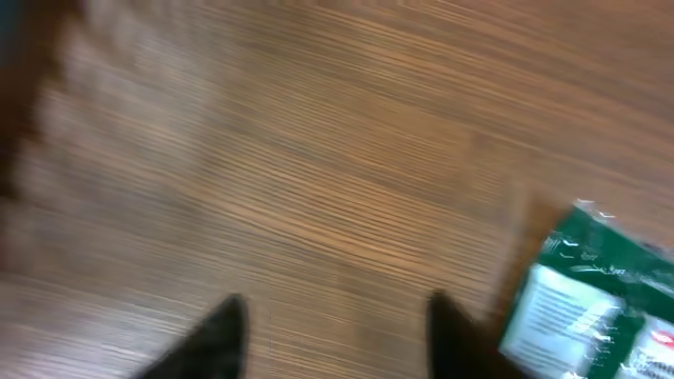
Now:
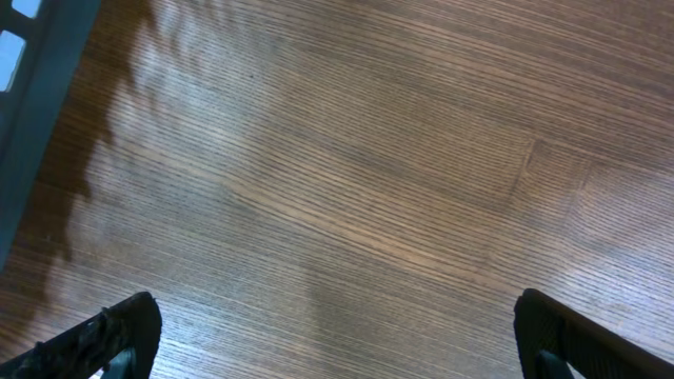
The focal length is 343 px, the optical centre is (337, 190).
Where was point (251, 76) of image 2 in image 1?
[188, 71]
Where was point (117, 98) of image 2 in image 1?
[45, 95]
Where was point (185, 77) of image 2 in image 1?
[119, 72]
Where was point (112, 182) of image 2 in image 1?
[42, 184]
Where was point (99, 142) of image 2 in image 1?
[27, 142]
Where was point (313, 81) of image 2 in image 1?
[254, 77]
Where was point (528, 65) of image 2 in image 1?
[466, 61]
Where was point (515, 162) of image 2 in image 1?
[456, 155]
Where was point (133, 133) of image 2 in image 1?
[64, 132]
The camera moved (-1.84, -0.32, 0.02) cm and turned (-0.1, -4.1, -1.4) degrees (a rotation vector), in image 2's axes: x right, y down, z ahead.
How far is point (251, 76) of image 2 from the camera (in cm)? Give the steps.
In image 1: (188, 71)
Lens distortion: small
With the camera's turn undone = (188, 71) rotated by (0.1, 4.1, 1.4) degrees = (219, 70)
Parallax in x = 219 − 251 = -32 px
Pixels from centre = 219 − 337 = -118 px
Depth = (focal length × move right − pixels from centre × move ahead) ÷ parallax = (343 × (-1.84) − (-118) × 0.02) ÷ (-32) = (-631.12 − (-2.36)) ÷ (-32) = -628.76 ÷ (-32) = 19.6 cm
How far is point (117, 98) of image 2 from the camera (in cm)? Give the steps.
In image 1: (45, 95)
Lens distortion: small
With the camera's turn undone = (45, 95) rotated by (0.1, 4.1, 1.4) degrees = (87, 93)
Parallax in x = 87 − 117 = -30 px
Pixels from centre = 87 − 337 = -250 px
Depth = (focal length × move right − pixels from centre × move ahead) ÷ parallax = (343 × (-1.84) − (-250) × 0.02) ÷ (-30) = (-631.12 − (-5)) ÷ (-30) = -626.12 ÷ (-30) = 20.9 cm
